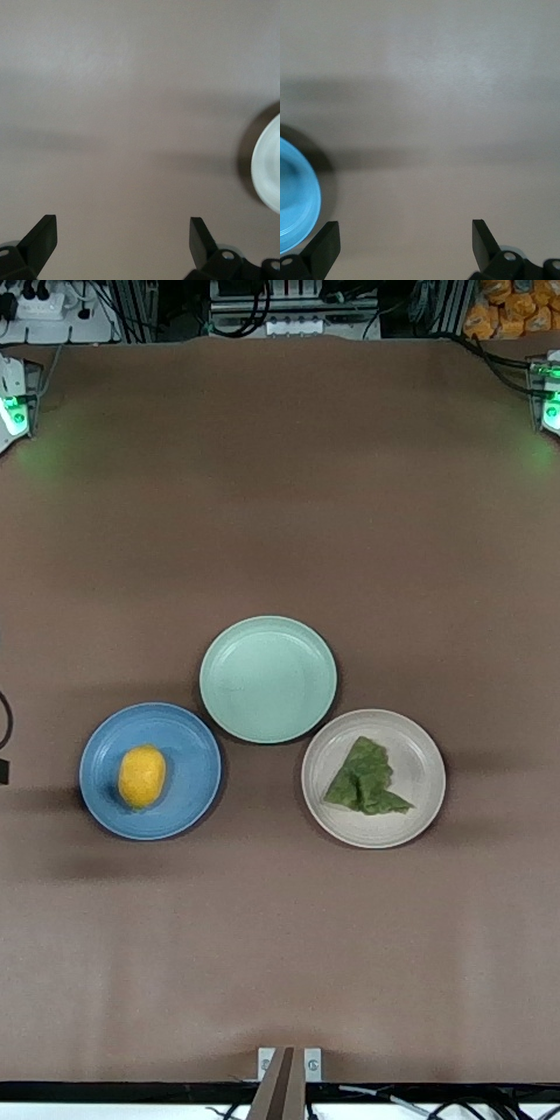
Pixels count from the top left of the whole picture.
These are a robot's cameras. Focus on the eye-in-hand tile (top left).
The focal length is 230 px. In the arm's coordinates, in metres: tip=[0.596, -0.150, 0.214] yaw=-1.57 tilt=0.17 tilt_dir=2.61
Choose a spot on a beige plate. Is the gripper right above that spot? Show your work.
Beige plate: pixel (270, 174)
Where the gripper would land: (142, 149)
Error right in the image ≈ 0.204 m
Error up in the image ≈ -0.038 m
Image right, in the arm's axes = (cos(yaw), sin(yaw)) = (cos(-1.57), sin(-1.57)) = (0.001, -1.000)
Image up, in the arm's axes = (-sin(yaw), cos(yaw)) = (1.000, 0.001)
Move = error right × image right + error up × image up = 0.204 × (0.001, -1.000) + (-0.038) × (1.000, 0.001) = (-0.038, -0.204) m
Goal = tip + move = (0.596, -0.150) + (-0.038, -0.204) = (0.558, -0.354) m
Length of the move = √((-0.038)² + (-0.204)²) = 0.208 m
Lined up (within 0.02 m)? 0.208 ≥ 0.02, so no
